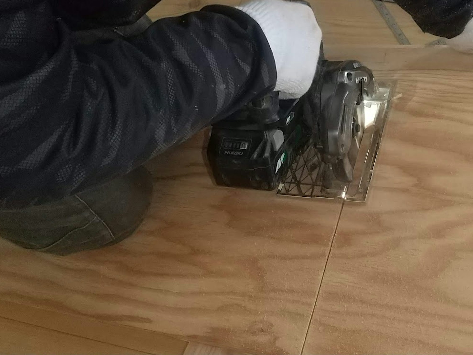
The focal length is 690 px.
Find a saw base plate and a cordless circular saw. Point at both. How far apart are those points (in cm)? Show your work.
Saw base plate: at (363, 172), depth ~ 80.5 cm
Cordless circular saw: at (300, 136), depth ~ 82.4 cm
Gap across the image ~ 8.6 cm
Depth gap = 82.4 - 80.5 = 1.9 cm
Straight-line distance = sqrt(gap across the image**2 + depth gap**2) = sqrt(8.6**2 + 1.9**2) = 8.8 cm
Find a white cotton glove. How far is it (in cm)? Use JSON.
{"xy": [288, 41], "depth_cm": 75.0}
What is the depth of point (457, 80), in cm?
86.3
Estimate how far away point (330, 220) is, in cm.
78.4
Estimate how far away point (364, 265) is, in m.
0.738
